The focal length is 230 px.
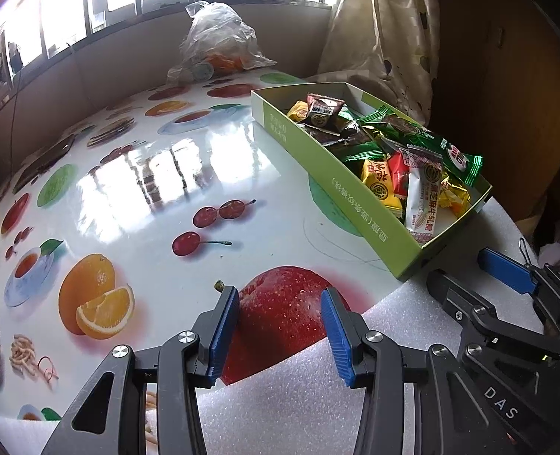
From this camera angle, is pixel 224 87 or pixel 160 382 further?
pixel 224 87

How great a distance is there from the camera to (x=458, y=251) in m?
0.14

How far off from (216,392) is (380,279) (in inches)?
4.52

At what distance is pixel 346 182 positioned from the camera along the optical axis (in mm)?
149

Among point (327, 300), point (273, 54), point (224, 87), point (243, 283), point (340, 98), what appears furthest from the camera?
point (273, 54)

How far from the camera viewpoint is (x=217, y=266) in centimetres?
13.7

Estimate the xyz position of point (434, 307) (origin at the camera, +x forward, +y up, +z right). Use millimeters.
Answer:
(113, -49, 96)

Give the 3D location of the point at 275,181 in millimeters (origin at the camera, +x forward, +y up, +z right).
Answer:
(185, 37, -3)

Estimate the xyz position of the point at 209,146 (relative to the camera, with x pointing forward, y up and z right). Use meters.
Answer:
(0.222, 0.084, -0.073)

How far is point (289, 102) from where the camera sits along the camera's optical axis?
263 millimetres

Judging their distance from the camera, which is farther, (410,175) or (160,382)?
(410,175)

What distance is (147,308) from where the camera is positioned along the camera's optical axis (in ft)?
0.38

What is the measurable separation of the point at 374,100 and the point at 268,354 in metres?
0.30

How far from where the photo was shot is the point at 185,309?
119 millimetres

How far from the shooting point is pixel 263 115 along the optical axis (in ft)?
0.75

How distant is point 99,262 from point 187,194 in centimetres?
9.1

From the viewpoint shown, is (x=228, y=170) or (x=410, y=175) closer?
(x=410, y=175)

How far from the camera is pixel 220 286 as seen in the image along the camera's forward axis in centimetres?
12.9

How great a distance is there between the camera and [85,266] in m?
0.13

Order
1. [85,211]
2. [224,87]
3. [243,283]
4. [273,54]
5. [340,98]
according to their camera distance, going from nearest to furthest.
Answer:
[243,283] < [85,211] < [340,98] < [224,87] < [273,54]

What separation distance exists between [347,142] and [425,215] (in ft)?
0.31

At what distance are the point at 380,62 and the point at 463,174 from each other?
0.58 m

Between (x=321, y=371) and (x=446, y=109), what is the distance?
83.2cm
